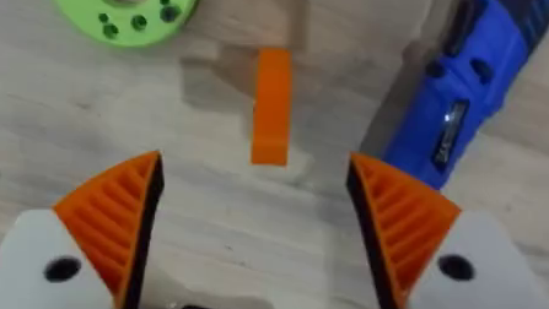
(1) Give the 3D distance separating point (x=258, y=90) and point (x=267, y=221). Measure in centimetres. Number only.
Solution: 15.1
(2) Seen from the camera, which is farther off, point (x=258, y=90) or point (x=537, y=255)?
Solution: point (x=537, y=255)
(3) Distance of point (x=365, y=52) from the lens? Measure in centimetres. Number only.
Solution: 30.6
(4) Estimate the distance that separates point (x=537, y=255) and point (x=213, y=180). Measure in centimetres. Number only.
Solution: 28.2
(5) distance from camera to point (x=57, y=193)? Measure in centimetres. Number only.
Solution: 35.9
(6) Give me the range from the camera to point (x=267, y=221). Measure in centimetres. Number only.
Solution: 37.5
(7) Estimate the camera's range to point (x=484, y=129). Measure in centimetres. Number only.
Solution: 33.6
